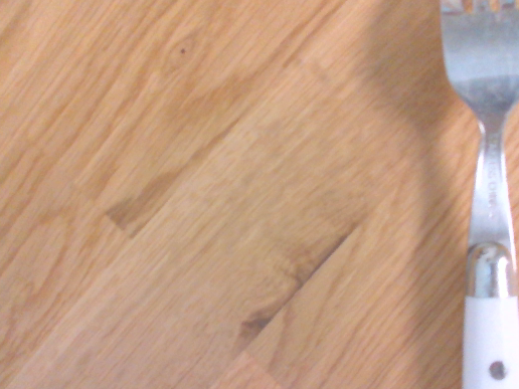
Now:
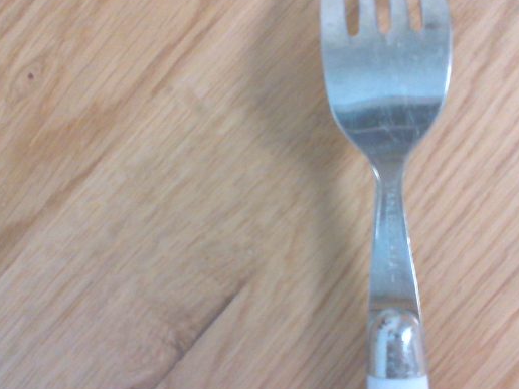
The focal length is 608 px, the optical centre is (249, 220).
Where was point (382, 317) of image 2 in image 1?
[480, 248]
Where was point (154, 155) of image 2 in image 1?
[282, 117]
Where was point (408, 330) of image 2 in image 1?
[503, 258]
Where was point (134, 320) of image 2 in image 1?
[261, 254]
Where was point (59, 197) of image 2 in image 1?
[202, 151]
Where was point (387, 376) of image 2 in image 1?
[484, 296]
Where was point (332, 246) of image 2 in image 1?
[433, 195]
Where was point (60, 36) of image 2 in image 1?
[206, 19]
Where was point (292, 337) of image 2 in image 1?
[397, 271]
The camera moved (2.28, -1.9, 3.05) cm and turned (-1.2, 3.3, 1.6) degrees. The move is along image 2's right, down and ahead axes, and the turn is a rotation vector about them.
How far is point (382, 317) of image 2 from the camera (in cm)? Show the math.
In image 1: (480, 248)
Lens distortion: small
Without the rotation = (480, 248) rotated by (1.2, -3.3, -1.6) degrees = (441, 229)
Disparity in y = 229 − 317 = -88 px
Pixels from centre = 229 − 220 = 9 px
Depth = (focal length × move down − pixels from centre × move ahead) / disparity = (608 × (-1.9) − 9 × 3.05) / (-88) = (-1155.2 − 27.45) / (-88) = -1182.65 / (-88) = 13.4 cm
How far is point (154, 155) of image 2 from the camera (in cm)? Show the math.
In image 1: (282, 117)
Lens distortion: small
Without the rotation = (282, 117) rotated by (1.2, -3.3, -1.6) degrees = (244, 104)
Disparity in x = 244 − 154 = 90 px
Pixels from centre = 244 − 249 = -5 px
Depth = (focal length × move right − pixels from centre × move ahead) / disparity = (608 × 2.28 − (-5) × 3.05) / 90 = (1386.24 − (-15.25)) / 90 = 1401.49 / 90 = 15.6 cm
